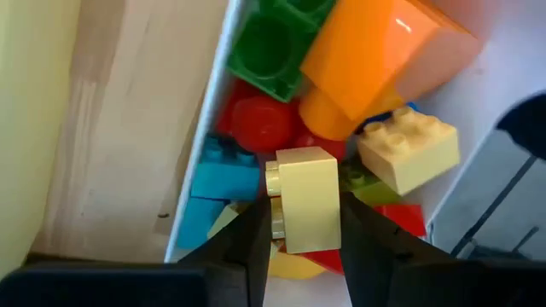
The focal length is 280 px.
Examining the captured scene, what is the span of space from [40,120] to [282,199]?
0.13 m

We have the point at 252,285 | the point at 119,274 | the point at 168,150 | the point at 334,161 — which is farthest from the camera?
the point at 168,150

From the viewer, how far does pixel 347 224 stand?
86 millimetres

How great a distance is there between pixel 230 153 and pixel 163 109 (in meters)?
0.05

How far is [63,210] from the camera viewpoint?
0.16 meters

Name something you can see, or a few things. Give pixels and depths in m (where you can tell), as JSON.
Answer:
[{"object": "pale yellow plastic brick", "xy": [304, 200], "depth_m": 0.095}, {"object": "small white plastic bin", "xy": [462, 175]}, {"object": "orange block", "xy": [375, 55], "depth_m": 0.085}, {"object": "green block", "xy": [277, 38], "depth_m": 0.100}, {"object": "teal block", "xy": [217, 180], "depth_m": 0.128}]

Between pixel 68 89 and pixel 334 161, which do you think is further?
pixel 68 89

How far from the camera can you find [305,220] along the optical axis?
0.10 meters

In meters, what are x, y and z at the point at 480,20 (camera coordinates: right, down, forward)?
(0.096, -0.063, 0.128)

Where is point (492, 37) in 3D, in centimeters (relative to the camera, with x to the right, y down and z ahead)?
(10.0, -5.5, 12.6)

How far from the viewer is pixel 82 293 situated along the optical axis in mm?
36

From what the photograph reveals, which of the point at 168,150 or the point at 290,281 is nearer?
the point at 168,150

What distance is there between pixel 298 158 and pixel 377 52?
43 mm

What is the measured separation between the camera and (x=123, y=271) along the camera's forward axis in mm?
35

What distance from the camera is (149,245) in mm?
183

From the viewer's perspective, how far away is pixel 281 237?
4.05 inches

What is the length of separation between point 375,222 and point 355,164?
7.9 cm

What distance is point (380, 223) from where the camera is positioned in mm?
78
